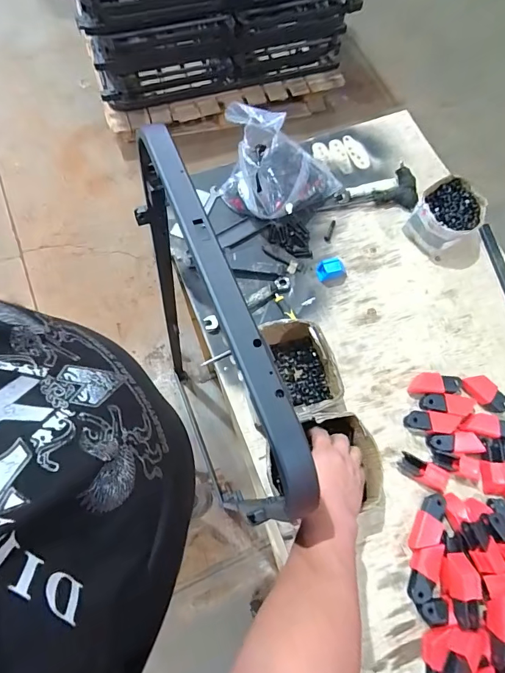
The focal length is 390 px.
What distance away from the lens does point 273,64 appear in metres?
1.816

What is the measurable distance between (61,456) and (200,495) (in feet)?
3.883

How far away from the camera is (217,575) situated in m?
1.245

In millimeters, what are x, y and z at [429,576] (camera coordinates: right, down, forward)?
(261, 354, 574)

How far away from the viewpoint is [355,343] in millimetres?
714

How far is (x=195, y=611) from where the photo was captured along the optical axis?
1.203 m

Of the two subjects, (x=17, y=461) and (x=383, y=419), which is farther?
(x=383, y=419)

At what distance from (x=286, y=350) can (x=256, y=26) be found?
157.3cm

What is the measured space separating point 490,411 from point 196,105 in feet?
5.843

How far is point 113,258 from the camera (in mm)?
1626

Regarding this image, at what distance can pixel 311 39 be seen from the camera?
1789mm

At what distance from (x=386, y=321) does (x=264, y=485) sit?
373 mm

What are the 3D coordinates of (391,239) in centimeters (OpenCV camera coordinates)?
(28.5, -19.8, 79.8)

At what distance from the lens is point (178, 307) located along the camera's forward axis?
60.90 inches

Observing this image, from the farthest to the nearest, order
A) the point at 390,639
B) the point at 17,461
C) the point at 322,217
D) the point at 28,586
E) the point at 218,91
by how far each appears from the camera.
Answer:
the point at 218,91
the point at 322,217
the point at 390,639
the point at 17,461
the point at 28,586

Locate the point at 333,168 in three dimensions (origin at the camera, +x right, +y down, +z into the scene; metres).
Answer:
(0.178, -0.368, 0.852)

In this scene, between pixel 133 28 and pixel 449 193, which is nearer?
pixel 449 193

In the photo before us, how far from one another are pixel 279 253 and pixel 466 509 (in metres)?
0.537

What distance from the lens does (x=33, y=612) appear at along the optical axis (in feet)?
0.574

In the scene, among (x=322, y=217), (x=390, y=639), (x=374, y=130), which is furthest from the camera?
(x=374, y=130)

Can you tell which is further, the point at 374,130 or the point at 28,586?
the point at 374,130

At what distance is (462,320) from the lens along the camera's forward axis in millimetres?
748

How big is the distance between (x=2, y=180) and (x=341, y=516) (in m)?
2.025
